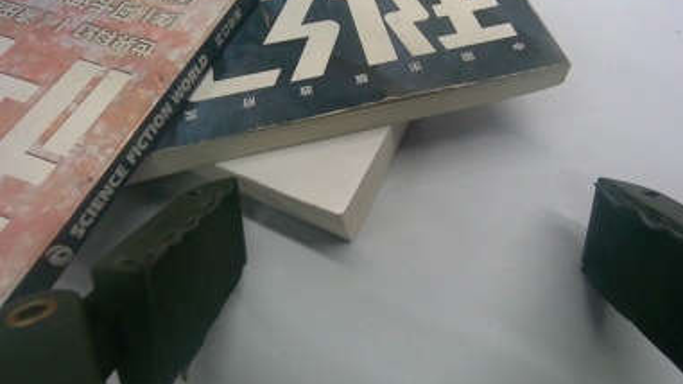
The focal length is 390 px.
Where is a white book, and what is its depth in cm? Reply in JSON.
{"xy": [314, 182], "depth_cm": 8.8}
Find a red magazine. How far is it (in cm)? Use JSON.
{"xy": [81, 85], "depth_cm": 8.3}
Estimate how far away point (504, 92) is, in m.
0.095
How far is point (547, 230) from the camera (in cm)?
10.1
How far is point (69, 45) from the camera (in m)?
0.089
